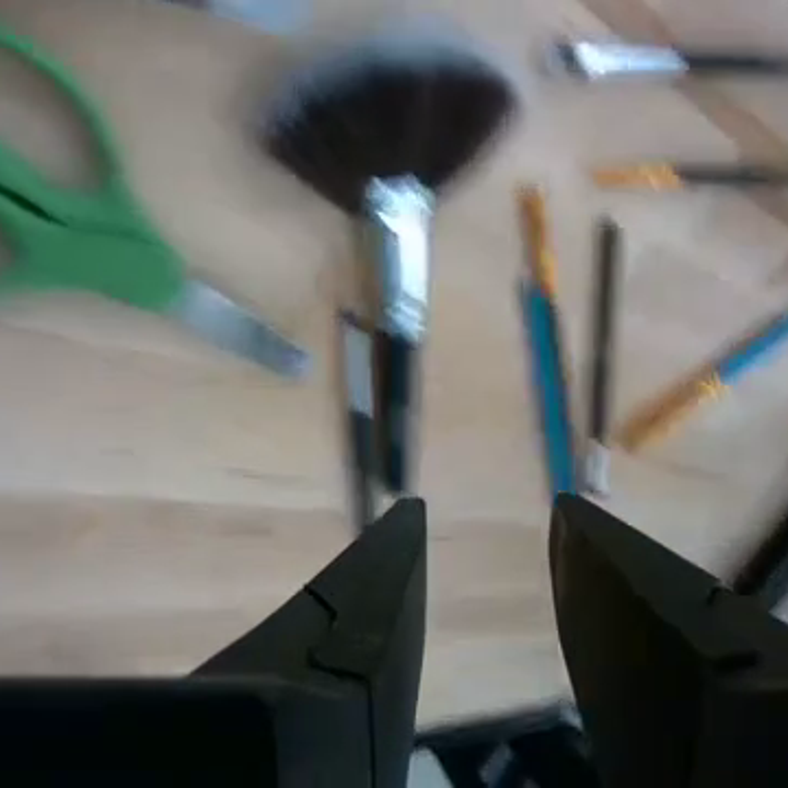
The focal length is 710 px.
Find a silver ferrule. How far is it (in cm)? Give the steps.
Position in the image: (397, 195)
Edges: (371, 255), (428, 259)
Span in the image = sqrt((428 - 371)^2 + (259 - 255)^2) = 57 px
Actual span ≈ 1.6 cm
Distance = focal length * actual span / span in the image = 710 * 1.6 / 57 = 19.9 cm
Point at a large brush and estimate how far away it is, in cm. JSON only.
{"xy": [386, 117], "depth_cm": 17.6}
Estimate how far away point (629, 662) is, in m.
0.07
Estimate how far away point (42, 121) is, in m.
0.14
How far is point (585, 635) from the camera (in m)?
0.09
